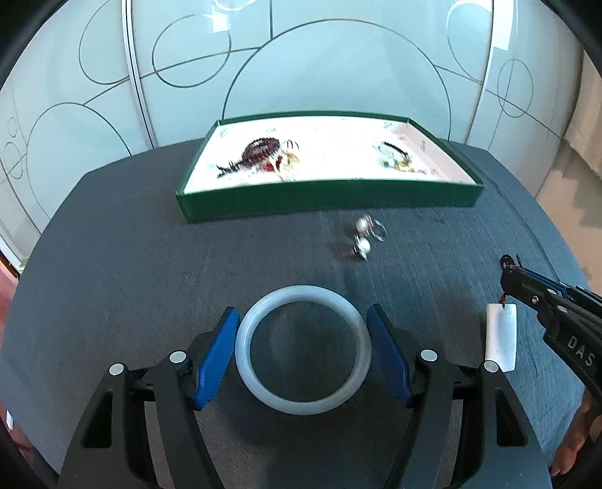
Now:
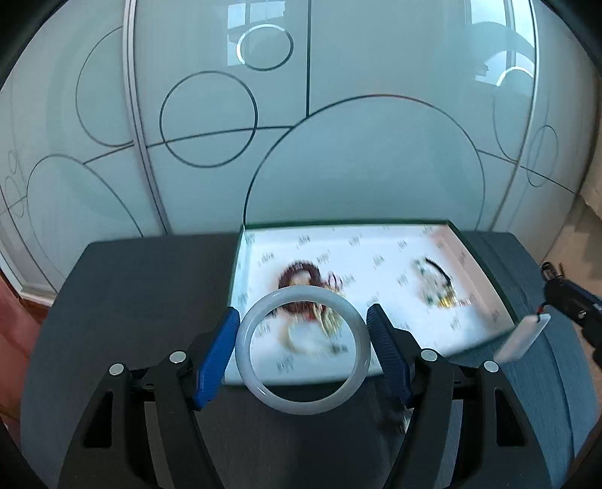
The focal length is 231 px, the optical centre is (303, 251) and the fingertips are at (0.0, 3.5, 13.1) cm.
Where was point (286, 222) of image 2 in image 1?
[254, 115]
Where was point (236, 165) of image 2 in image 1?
[213, 82]
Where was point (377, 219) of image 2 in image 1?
[337, 112]
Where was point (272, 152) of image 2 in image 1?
[243, 69]
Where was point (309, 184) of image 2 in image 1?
[276, 91]
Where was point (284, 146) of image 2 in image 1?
[253, 63]
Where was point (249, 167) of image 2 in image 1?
[224, 82]
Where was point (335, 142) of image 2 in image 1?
[297, 56]
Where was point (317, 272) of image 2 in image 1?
[277, 141]
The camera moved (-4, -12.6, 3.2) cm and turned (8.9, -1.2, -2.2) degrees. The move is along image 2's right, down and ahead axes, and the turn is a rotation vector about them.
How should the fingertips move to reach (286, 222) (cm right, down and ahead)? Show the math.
Match in image 1: (254, 115)
Lens distortion: too large to triangulate
Estimated depth ≈ 31.5 cm
Right of the camera = (x − centre x) × depth ÷ focal length = (286 − 303) × 31.5 ÷ 231 = -2.3 cm
Down from the camera = (y − centre y) × depth ÷ focal length = (222 − 251) × 31.5 ÷ 231 = -4.0 cm
From the fingertips = (right, down, depth) − fingertips = (-2.3, -4.0, 31.5) − (0.0, 3.5, 13.1) = (-2.3, -7.5, 18.4) cm
Would the fingertips close on that exact spot? no
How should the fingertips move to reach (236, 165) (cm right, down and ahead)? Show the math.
Match in image 1: (213, 82)
Lens distortion: too large to triangulate
Estimated depth ≈ 31.6 cm
Right of the camera ≈ -10.0 cm
Down from the camera ≈ -12.8 cm
From the fingertips = (right, down, depth) − fingertips = (-10.0, -12.8, 31.6) − (0.0, 3.5, 13.1) = (-10.0, -16.3, 18.5) cm
Would the fingertips close on that exact spot? no
